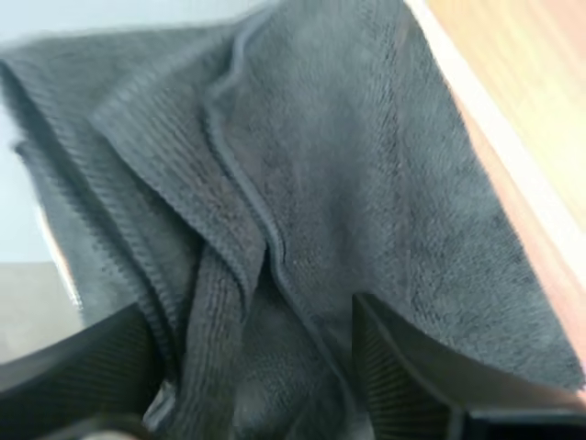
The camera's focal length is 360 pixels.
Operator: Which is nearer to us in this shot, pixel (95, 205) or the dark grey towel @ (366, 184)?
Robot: pixel (95, 205)
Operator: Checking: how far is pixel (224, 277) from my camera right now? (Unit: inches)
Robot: 5.2
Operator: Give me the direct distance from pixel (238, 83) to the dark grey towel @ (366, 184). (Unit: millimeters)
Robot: 72
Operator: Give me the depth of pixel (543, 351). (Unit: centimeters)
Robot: 14.4
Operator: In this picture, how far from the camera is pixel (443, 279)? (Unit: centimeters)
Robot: 15.4
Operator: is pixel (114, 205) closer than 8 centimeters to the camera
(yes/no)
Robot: No.
